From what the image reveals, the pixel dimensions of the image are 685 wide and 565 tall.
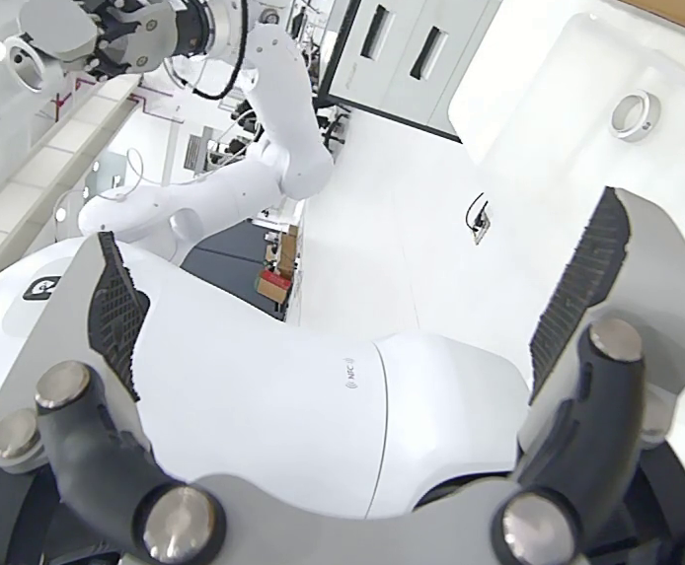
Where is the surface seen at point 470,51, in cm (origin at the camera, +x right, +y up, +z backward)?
(29.1, 54.6, -105.1)

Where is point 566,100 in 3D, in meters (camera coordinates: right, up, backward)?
(0.267, 0.219, -0.539)

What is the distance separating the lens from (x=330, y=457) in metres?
0.462

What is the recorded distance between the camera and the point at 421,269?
2677 millimetres

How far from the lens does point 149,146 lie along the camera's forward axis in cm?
661.2

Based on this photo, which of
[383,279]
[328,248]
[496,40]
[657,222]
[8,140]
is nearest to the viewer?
[657,222]

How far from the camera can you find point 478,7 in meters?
0.986

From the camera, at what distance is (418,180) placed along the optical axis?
116.90 inches

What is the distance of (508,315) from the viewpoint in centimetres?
180.4

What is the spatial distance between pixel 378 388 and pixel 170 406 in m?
0.203

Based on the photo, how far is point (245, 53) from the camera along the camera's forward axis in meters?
0.498

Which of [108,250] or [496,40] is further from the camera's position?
[496,40]

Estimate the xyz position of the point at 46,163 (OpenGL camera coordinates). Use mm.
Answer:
(-4013, 1584, -6283)

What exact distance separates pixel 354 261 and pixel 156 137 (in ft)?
14.427

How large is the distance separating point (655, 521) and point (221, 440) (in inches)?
15.54

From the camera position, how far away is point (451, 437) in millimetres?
493

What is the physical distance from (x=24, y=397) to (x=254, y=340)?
43.0 centimetres

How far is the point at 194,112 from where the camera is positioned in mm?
6524

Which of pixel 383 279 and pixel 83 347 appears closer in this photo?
pixel 83 347

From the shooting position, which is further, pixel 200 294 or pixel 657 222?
pixel 200 294

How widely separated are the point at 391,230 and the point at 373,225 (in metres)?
0.375

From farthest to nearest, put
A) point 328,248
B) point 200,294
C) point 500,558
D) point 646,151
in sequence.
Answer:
point 328,248 → point 200,294 → point 646,151 → point 500,558
